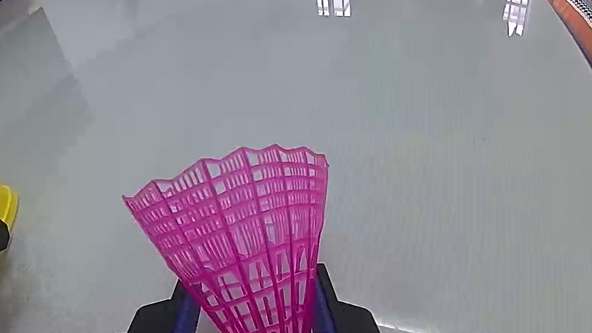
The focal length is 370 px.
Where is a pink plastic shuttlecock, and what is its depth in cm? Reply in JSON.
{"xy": [245, 251], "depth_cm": 9.4}
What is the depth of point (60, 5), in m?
0.552
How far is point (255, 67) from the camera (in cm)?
26.0
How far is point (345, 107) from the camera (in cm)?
21.4
